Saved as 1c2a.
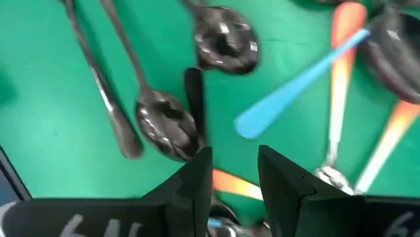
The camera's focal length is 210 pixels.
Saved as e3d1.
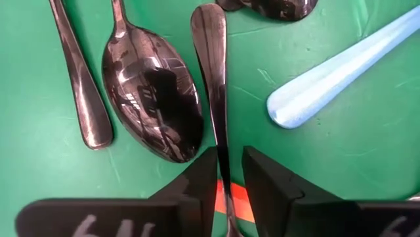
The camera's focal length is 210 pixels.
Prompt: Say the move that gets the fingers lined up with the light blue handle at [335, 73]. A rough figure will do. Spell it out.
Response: Right four centimetres; up four centimetres

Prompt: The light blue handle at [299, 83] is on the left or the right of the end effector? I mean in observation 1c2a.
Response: Right

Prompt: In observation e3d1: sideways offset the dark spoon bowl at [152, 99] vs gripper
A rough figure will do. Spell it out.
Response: Left three centimetres

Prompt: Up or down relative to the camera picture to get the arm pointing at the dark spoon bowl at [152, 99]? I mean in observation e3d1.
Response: Up

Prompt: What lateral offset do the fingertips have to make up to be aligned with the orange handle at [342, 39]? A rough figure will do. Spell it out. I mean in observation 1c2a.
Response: Right eight centimetres

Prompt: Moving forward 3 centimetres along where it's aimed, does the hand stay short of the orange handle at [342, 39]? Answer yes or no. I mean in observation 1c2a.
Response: Yes

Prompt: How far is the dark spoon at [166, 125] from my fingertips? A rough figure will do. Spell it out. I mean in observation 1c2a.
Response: Eight centimetres

